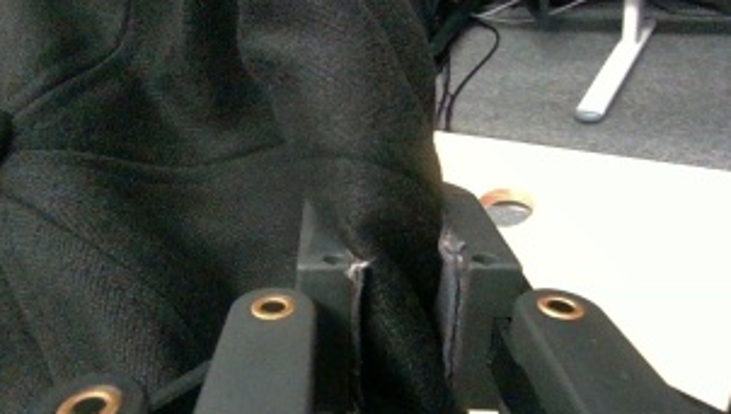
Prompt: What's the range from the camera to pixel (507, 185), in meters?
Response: around 0.502 m

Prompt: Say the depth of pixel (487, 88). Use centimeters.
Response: around 173.7 cm

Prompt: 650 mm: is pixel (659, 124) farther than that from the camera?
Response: yes

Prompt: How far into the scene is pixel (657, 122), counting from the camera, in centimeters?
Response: around 142.5 cm

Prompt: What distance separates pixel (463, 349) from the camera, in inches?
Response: around 3.4 in

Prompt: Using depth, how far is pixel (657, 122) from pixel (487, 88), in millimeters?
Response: around 511 mm

